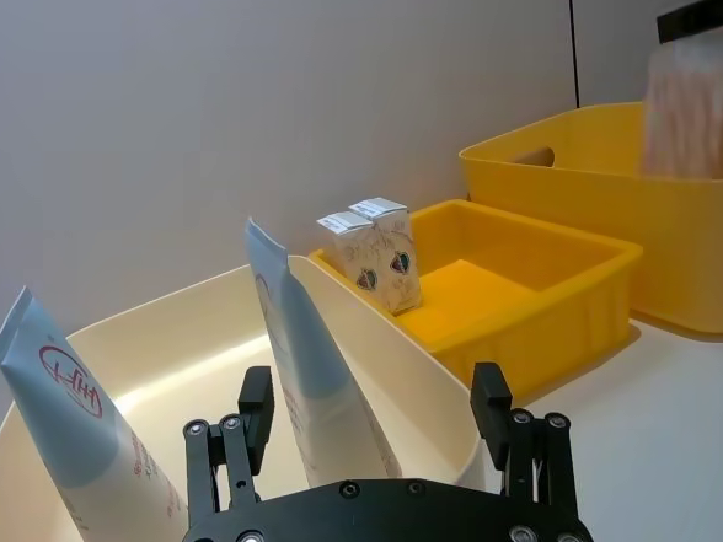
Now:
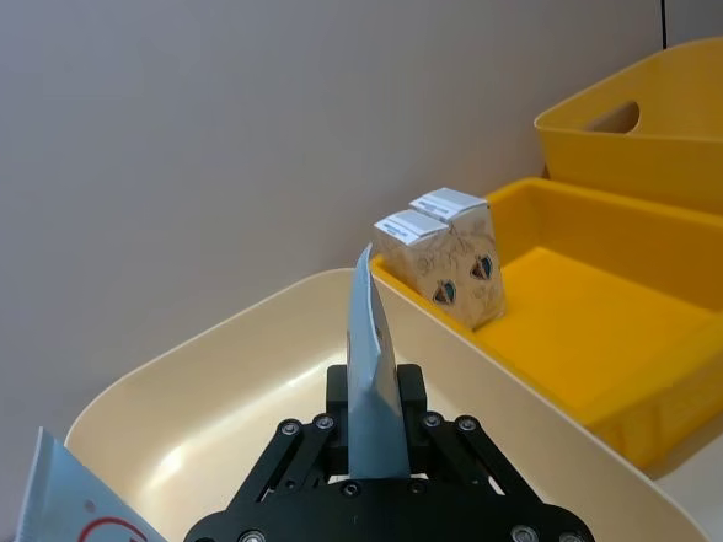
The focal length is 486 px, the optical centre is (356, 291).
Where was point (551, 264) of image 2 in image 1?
[467, 272]
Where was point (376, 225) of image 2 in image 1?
[318, 221]
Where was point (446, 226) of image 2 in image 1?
[371, 223]
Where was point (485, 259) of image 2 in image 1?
[403, 256]
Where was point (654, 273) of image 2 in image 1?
[539, 277]
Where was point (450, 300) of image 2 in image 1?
[372, 286]
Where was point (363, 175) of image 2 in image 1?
[312, 180]
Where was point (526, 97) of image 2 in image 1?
[456, 133]
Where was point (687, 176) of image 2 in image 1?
[557, 196]
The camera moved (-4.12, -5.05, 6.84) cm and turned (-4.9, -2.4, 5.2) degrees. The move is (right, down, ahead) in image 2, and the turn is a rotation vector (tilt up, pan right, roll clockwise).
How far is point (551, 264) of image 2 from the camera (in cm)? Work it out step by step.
Same point in image 1: (467, 272)
Lens distortion: small
With the camera's turn undone = (467, 272) rotated by (4.9, 2.4, -5.2) degrees = (485, 219)
Shift in x = 485 - 551 = -66 px
Pixels from centre = 485 - 356 = 129 px
Depth = (focal length * move right - pixels from centre * move ahead) / shift = (486 * (-4.12) - 129 * 6.84) / (-66) = (-2002.32 - 882.36) / (-66) = -2884.68 / (-66) = 43.7 cm
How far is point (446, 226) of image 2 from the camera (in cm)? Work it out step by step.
Same point in image 1: (371, 223)
Lens distortion: small
With the camera's turn undone = (371, 223) rotated by (4.9, 2.4, -5.2) degrees = (384, 178)
Shift in x = 384 - 446 = -62 px
Pixels from centre = 384 - 356 = 28 px
Depth = (focal length * move right - pixels from centre * move ahead) / shift = (486 * (-4.12) - 28 * 6.84) / (-62) = (-2002.32 - 191.52) / (-62) = -2193.84 / (-62) = 35.4 cm
